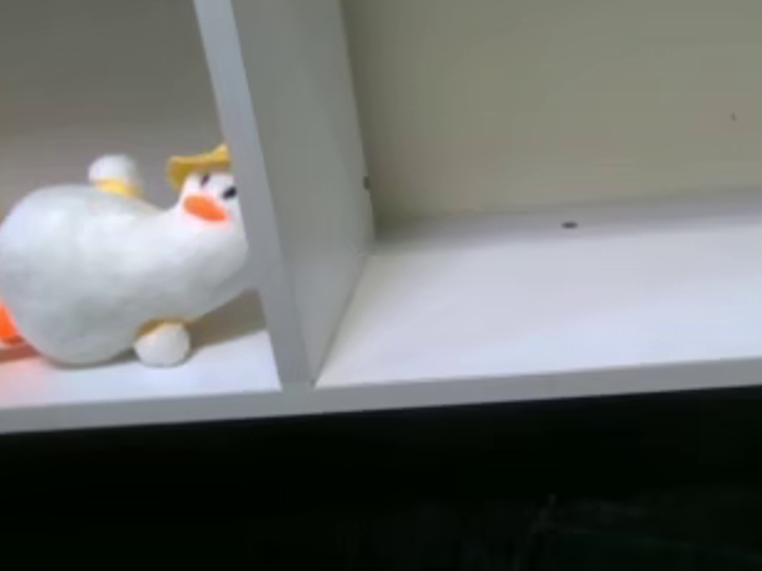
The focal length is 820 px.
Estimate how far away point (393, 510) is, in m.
0.389
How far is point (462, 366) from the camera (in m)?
0.327
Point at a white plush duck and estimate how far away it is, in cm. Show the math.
Pixel: (115, 266)
Edge pixels: (60, 186), (75, 364)
Apparent size = √((75 - 60)² + (364 - 186)²) = 179 px
Actual size ≈ 7.6 cm
Distance from the camera = focal length · actual size / apparent size = 820 · 7.6 / 179 = 34.8 cm
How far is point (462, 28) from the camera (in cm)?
43.7
